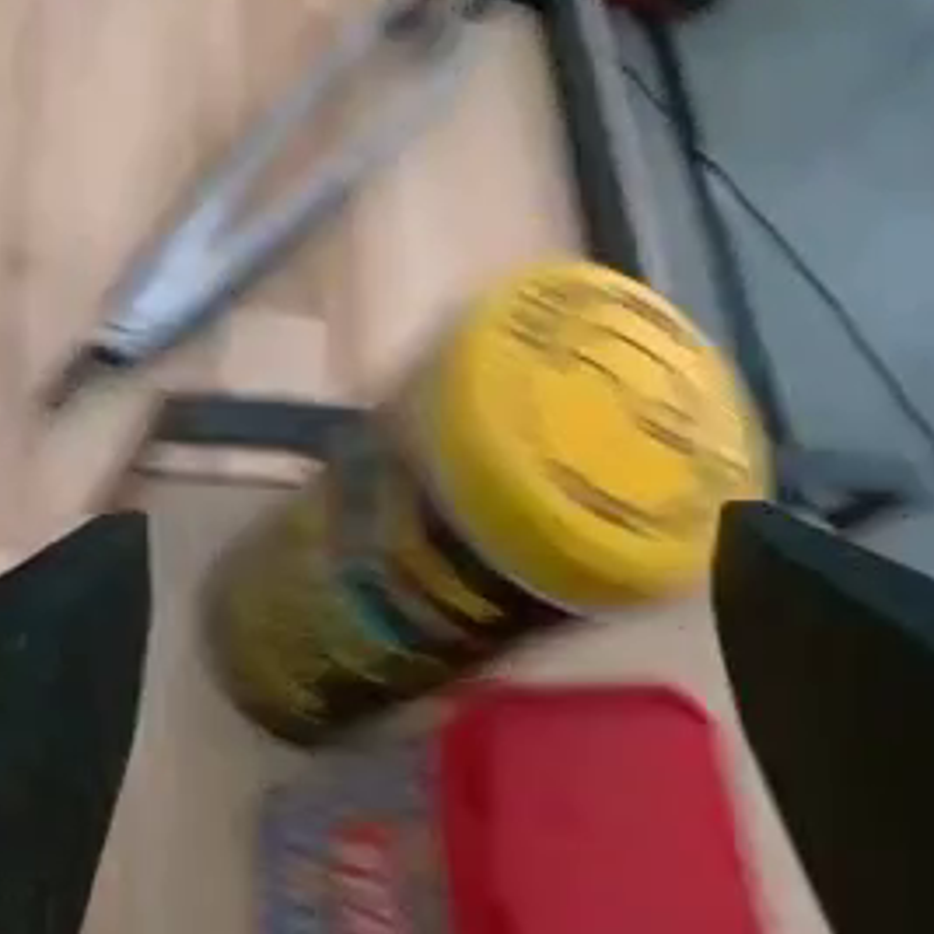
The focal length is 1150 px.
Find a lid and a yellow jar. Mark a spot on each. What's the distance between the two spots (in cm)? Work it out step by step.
Lid: at (596, 432), depth ≈ 14.7 cm
Yellow jar: at (508, 512), depth ≈ 14.2 cm
Difference across the image ≈ 1.5 cm
Depth difference = 14.7 − 14.2 = 0.5 cm
Distance = √(difference across the image² + depth difference²) = √(1.5² + 0.5²) = 1.6 cm
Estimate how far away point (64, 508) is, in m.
0.386
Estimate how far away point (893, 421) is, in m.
1.926
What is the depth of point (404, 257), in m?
0.501
